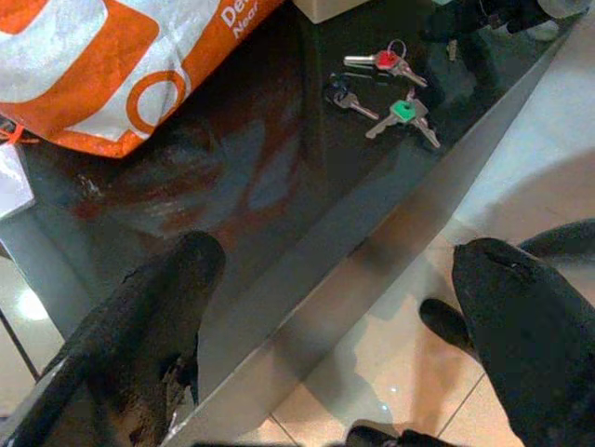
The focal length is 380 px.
For the log: distance between the spot at pixel (134, 285) and the spot at pixel (350, 160), in centimeters? Number only.
25.5
Could you estimate how far the spot at pixel (134, 285) is from the camera, in centimeters? Number only.
7.0
So how far is the spot at pixel (565, 57) from the spot at pixel (84, 211), in centimeters? Number only.
53.1
Say the depth of the spot at pixel (565, 57). Give it in centimeters. Number only.
42.9
